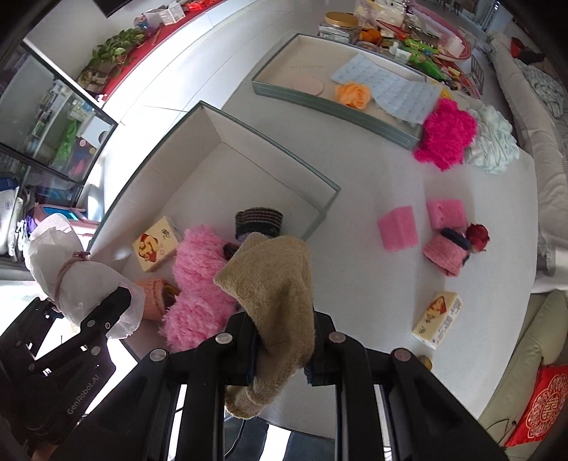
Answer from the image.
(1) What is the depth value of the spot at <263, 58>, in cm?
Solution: 32.4 centimetres.
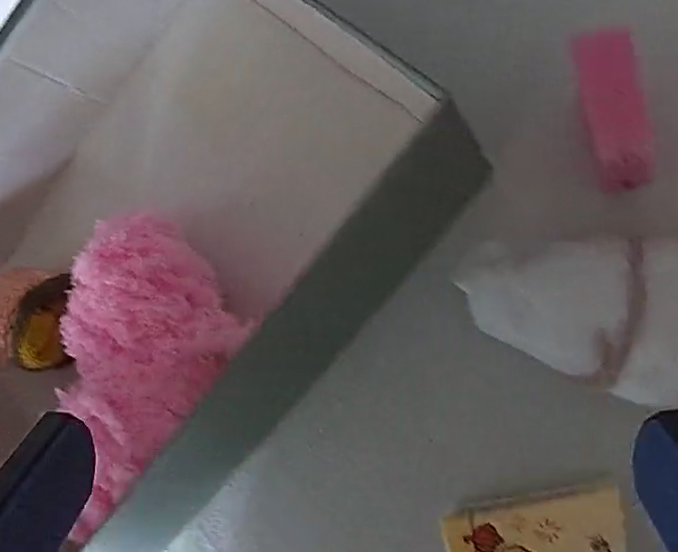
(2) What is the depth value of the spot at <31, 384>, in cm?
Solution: 33.2 centimetres.
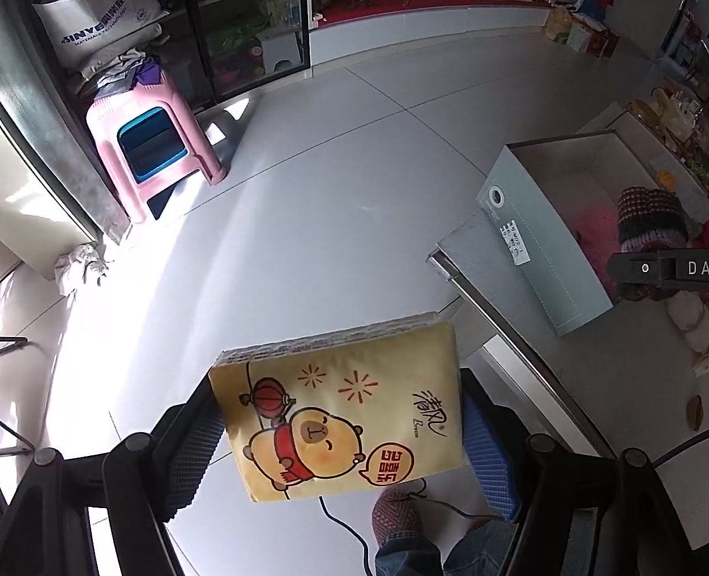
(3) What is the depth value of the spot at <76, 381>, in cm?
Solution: 78.4 centimetres.
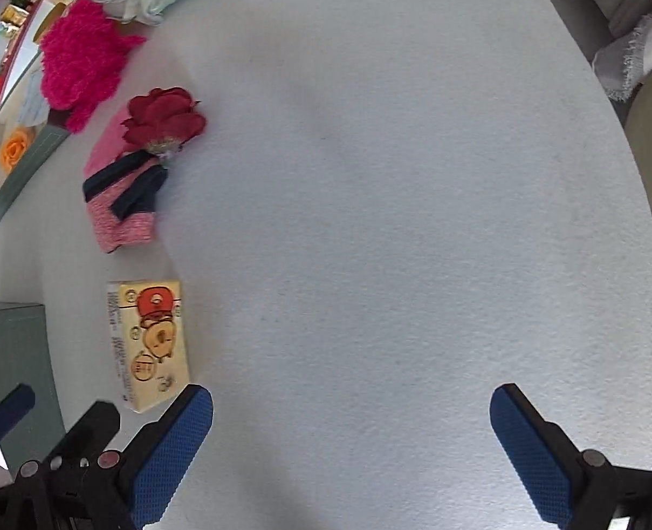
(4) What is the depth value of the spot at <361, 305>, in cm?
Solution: 18.7 centimetres.
